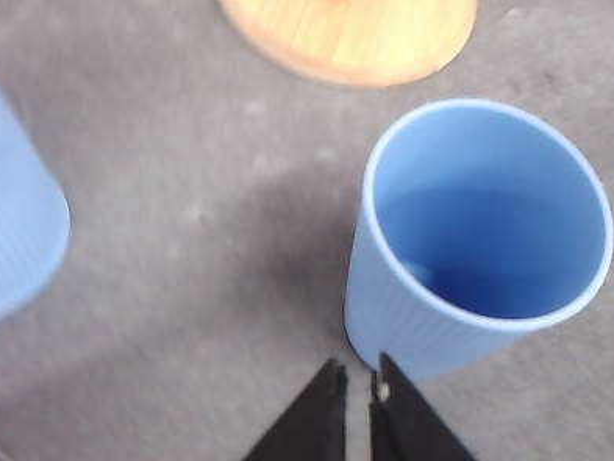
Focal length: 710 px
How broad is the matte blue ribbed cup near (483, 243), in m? 0.079 meters
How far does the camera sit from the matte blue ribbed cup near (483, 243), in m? 0.299 meters
